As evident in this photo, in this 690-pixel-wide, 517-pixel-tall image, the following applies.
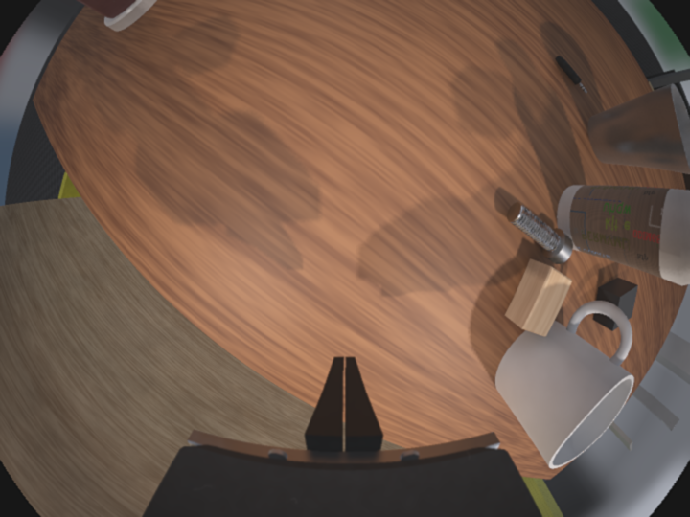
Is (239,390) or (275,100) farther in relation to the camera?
(239,390)

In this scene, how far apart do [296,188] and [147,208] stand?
0.128 metres

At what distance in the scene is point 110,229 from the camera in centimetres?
15.6

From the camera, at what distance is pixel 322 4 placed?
11.7 centimetres

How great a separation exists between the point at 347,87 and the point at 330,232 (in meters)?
0.097

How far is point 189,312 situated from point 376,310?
0.482 ft

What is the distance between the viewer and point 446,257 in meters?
0.157

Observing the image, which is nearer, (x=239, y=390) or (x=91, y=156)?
(x=91, y=156)

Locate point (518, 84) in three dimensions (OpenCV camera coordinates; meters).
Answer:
(0.136, -0.136, 0.127)

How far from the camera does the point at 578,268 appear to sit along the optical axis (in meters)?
0.157

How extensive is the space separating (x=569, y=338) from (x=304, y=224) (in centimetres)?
22.2

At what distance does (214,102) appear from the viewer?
0.445 feet

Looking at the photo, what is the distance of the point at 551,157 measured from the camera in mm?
138

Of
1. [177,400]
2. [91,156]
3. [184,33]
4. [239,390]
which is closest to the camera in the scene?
[184,33]

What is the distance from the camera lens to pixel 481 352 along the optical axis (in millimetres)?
174

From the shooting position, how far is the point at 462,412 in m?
0.189

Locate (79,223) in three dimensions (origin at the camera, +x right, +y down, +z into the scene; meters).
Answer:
(-0.629, -0.083, 0.340)
